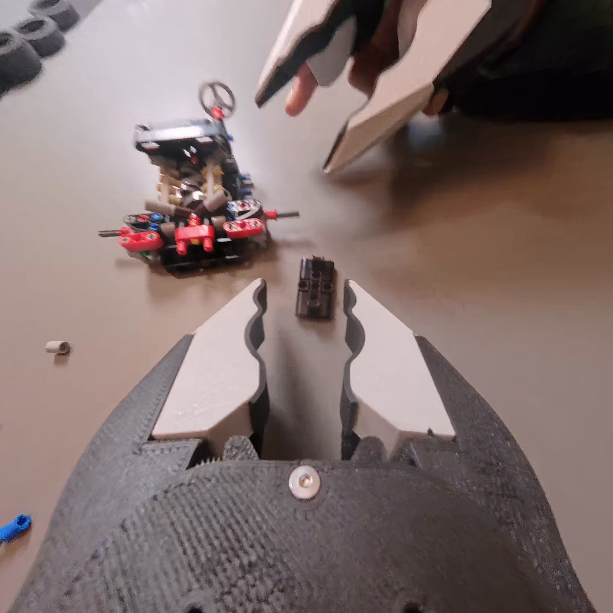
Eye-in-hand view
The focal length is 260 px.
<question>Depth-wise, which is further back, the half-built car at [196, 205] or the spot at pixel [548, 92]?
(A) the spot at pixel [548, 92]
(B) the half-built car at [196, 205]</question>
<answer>(A)</answer>
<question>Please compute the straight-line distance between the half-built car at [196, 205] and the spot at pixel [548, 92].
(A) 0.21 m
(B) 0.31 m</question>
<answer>(B)</answer>
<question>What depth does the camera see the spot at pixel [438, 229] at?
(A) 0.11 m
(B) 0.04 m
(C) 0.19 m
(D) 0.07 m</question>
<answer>(C)</answer>
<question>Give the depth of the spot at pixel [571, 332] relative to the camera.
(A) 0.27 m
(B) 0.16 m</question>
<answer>(B)</answer>
